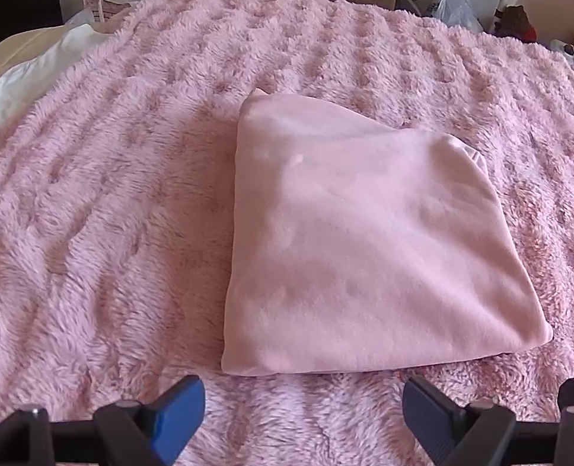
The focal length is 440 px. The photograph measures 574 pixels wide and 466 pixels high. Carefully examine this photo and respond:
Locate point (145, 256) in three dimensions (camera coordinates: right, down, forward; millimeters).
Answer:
(-120, 18, 361)

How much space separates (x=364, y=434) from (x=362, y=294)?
101 mm

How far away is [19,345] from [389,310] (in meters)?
0.291

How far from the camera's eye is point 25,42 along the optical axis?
0.883 metres

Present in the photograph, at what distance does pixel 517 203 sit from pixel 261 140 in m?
0.279

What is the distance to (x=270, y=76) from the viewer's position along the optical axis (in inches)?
22.53

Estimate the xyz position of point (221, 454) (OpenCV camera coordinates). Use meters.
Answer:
(-0.044, 0.142, 0.258)

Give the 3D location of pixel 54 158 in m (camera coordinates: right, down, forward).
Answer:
(-0.259, -0.087, 0.439)

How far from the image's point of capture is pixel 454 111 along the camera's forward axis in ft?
1.843

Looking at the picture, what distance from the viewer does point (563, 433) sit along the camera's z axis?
7.1 centimetres

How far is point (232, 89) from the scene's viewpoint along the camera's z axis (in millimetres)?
544

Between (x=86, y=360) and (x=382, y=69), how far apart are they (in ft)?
1.777

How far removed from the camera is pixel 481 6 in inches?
56.70

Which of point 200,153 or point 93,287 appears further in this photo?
point 200,153

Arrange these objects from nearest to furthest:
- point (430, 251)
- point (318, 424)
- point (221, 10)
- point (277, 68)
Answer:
point (318, 424)
point (430, 251)
point (277, 68)
point (221, 10)

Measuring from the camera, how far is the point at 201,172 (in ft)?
1.447

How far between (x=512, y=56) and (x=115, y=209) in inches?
31.53

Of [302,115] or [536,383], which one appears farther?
[302,115]

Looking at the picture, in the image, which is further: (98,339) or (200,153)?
(200,153)

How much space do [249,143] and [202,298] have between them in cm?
15.8

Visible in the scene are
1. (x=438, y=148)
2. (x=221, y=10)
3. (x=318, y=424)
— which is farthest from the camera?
(x=221, y=10)

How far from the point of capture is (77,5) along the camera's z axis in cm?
173.9

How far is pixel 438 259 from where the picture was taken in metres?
0.331
